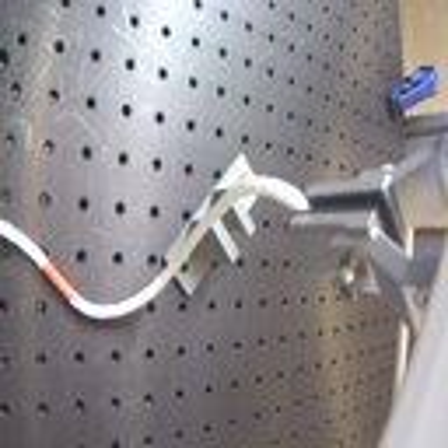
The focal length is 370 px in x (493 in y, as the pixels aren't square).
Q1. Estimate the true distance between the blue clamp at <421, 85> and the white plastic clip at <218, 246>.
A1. Roughly 34.1 cm.

